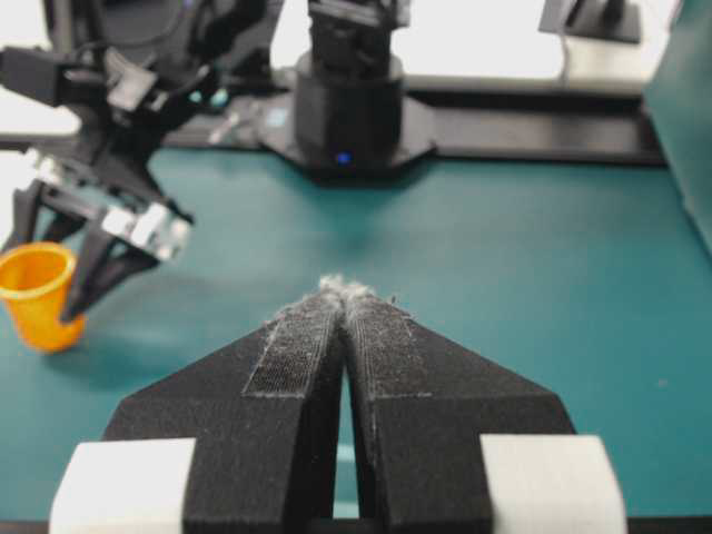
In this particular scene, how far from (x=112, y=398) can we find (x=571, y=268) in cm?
45.5

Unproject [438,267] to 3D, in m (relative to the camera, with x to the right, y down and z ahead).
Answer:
(0.087, -0.010, 0.720)

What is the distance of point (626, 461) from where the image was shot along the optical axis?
53.0 cm

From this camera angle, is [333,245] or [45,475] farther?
[333,245]

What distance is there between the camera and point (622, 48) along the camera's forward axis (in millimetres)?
1530

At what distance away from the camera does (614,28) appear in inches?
62.90

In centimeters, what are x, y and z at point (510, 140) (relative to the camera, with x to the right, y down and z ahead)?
(21.3, -18.3, 97.0)

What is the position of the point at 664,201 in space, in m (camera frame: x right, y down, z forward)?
(0.374, -0.090, 0.862)

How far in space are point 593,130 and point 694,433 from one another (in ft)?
1.848

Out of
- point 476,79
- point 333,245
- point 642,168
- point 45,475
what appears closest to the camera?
point 45,475

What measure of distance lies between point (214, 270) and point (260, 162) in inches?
9.05

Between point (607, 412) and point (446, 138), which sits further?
point (446, 138)

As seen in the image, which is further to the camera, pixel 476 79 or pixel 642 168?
pixel 476 79

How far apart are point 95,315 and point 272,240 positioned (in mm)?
194

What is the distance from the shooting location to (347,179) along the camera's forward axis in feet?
2.812

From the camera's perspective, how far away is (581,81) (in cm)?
134.9

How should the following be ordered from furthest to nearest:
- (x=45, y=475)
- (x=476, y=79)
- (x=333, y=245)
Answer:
1. (x=476, y=79)
2. (x=333, y=245)
3. (x=45, y=475)

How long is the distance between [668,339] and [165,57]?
0.503m

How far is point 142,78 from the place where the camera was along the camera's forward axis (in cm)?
57.2

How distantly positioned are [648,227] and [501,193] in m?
0.168

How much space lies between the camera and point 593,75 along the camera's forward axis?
4.483 feet

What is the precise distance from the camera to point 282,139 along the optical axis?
2.908ft

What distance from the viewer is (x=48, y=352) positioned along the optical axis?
1.928 ft
